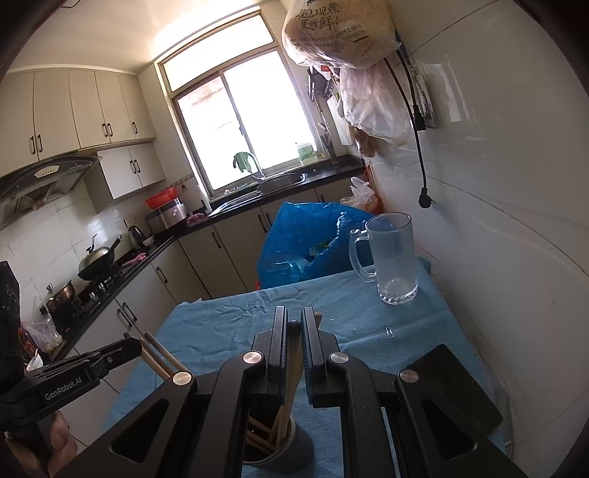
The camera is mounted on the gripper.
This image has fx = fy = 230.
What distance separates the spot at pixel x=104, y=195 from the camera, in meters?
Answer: 1.250 meters
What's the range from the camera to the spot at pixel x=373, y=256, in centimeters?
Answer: 38.0 centimeters
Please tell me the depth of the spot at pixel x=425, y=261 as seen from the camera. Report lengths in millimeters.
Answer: 498 millimeters
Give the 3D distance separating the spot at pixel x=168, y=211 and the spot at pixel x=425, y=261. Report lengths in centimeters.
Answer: 164.3 centimeters
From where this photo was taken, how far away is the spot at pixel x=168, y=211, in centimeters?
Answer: 149.9 centimeters
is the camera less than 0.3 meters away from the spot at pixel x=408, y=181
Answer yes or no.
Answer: No
